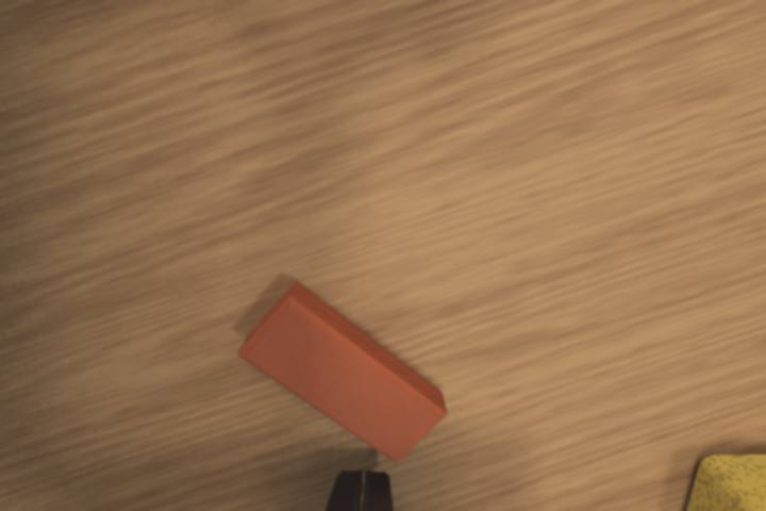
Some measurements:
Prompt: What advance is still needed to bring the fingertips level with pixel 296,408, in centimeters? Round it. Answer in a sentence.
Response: Along the tool axis, pixel 296,408 sits beyond the tool tip by 1 centimeter.

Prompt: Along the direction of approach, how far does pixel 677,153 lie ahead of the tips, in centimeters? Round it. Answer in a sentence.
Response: Projected onto the approach axis, the distance from the fingertips to pixel 677,153 comes to 3 centimeters.

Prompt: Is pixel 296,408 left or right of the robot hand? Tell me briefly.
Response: Pixel 296,408 is positioned to the gripper's left.

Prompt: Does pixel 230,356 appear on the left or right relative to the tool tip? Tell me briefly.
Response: To center on pixel 230,356, the arm must translate left.

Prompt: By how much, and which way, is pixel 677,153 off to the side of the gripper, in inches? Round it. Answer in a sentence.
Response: The left/right displacement of pixel 677,153 relative to the tool tip is 3 inches to the right.

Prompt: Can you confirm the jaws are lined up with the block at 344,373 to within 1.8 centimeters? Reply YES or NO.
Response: NO

